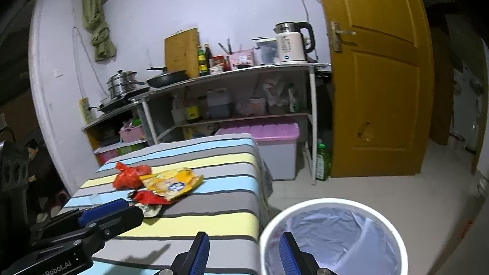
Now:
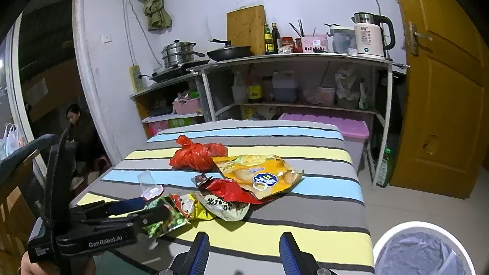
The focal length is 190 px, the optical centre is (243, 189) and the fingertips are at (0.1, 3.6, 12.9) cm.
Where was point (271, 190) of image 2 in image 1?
[178, 193]
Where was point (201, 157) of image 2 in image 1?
[133, 177]
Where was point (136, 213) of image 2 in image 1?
[93, 223]
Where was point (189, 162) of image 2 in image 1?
[126, 183]
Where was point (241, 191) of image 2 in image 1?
[155, 196]
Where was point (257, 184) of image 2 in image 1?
[170, 190]
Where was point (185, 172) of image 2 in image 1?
[125, 191]
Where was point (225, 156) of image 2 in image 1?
[150, 174]
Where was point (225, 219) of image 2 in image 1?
[145, 217]
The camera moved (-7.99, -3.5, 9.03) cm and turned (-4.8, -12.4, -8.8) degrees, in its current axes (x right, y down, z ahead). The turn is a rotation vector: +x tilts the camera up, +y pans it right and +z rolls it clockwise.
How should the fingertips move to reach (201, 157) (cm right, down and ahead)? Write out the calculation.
Match in image 1: (133, 177)
Lens distortion: too large to triangulate
Depth ≈ 32.1 cm
Right of the camera ≈ -7.2 cm
Down from the camera ≈ -5.7 cm
From the fingertips = (right, down, depth) - fingertips = (-7.2, -5.7, 32.1) - (0.1, 3.6, 12.9) = (-7.3, -9.3, 19.2) cm
Would the fingertips close on that exact spot? no
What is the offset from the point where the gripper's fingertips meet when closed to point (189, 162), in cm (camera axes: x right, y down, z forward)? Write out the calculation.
Match in image 1: (126, 183)
Lens distortion: too large to triangulate
Depth ≈ 33.8 cm
Right of the camera ≈ -9.8 cm
Down from the camera ≈ -5.0 cm
From the fingertips = (right, down, depth) - fingertips = (-9.8, -5.0, 33.8) - (0.1, 3.6, 12.9) = (-9.9, -8.6, 20.9) cm
Would the fingertips close on that exact spot? no
